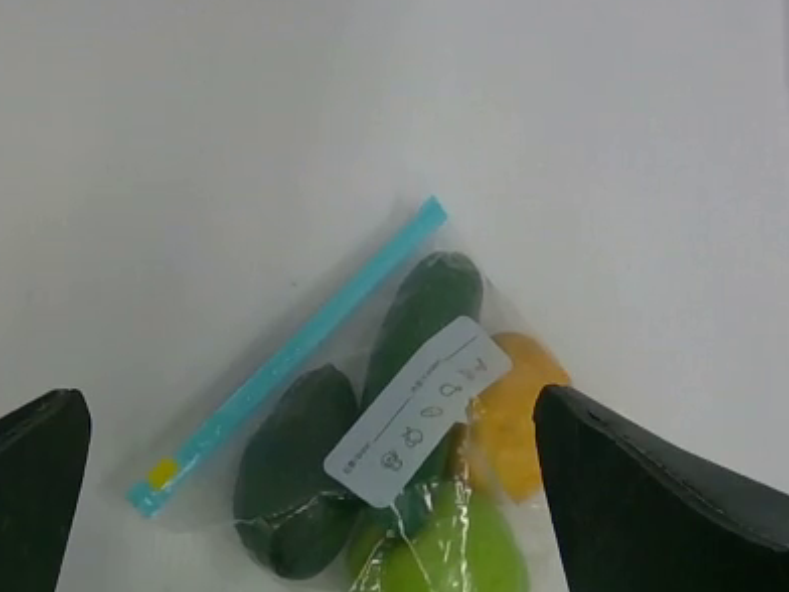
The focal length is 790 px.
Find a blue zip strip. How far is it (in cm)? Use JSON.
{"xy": [268, 377], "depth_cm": 40.0}
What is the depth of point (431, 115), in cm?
48.9
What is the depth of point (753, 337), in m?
0.488
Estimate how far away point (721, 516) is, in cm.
8.5
